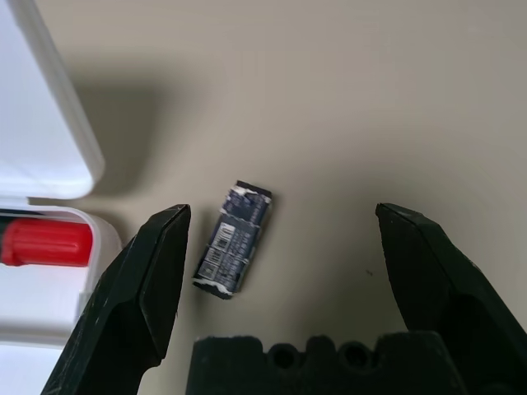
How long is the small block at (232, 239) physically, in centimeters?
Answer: 4.3
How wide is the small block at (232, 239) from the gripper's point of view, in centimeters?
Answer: 1.7
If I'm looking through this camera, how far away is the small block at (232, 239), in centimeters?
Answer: 11.9
